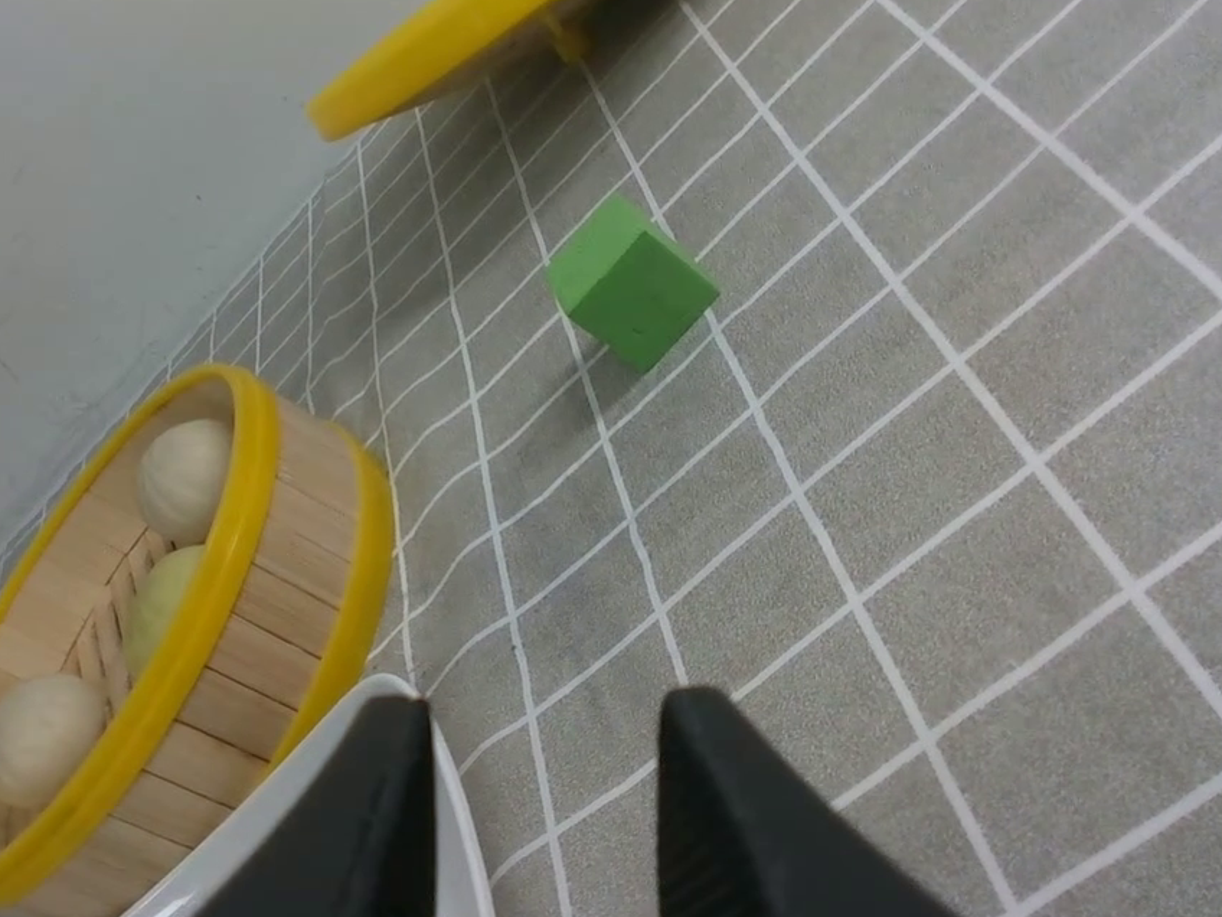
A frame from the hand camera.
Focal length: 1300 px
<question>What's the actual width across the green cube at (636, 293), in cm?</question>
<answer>4.6</answer>
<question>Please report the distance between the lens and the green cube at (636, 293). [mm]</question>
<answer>386</answer>
